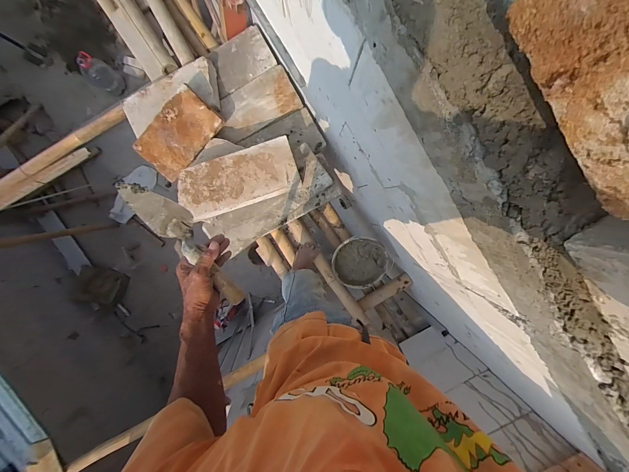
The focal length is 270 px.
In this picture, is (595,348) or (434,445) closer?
(434,445)

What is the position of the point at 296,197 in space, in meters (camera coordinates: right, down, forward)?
(-0.079, -0.169, 1.178)

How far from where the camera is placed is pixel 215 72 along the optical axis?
4.063 feet

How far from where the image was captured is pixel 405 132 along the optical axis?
1.746 feet

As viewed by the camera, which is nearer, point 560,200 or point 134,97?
point 560,200

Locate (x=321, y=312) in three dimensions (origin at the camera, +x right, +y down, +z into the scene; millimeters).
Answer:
(15, 159, 559)

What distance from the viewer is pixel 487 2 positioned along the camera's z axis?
31.9 centimetres

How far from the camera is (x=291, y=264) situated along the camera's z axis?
4.595ft

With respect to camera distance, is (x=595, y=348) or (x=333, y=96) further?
(x=333, y=96)

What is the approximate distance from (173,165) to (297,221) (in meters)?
0.624

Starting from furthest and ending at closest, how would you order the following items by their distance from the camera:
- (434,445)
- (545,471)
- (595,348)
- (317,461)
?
(545,471), (595,348), (434,445), (317,461)

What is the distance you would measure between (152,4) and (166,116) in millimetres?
715

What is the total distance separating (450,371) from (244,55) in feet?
5.408

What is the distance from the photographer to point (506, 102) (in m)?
0.335

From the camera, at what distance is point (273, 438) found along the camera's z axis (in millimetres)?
223

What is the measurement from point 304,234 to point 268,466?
1181 mm

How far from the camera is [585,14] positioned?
7.88 inches

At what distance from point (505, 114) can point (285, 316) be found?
558 millimetres

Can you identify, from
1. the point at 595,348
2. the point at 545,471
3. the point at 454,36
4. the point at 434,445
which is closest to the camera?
the point at 434,445

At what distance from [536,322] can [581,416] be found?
275 millimetres

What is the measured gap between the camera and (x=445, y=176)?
0.488 metres

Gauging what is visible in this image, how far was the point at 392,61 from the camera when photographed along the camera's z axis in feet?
1.409

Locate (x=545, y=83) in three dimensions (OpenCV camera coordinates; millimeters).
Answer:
(222, -147, 260)
